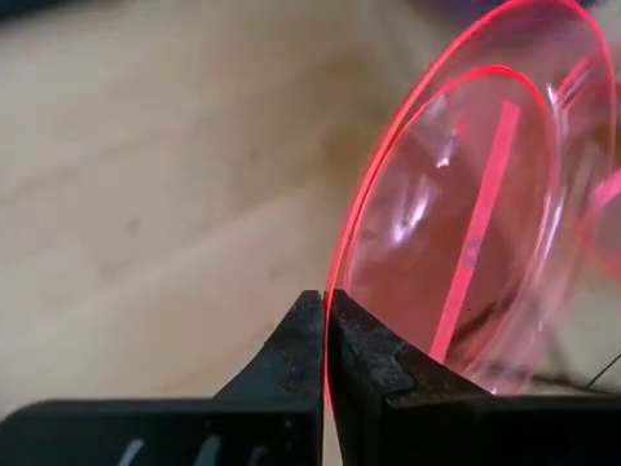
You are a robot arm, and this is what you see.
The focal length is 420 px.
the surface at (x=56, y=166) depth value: 0.29 meters
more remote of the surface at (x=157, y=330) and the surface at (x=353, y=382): the surface at (x=157, y=330)
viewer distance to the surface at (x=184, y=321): 0.31 meters
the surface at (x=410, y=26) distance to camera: 0.41 meters
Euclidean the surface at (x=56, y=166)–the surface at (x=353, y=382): 0.30 meters
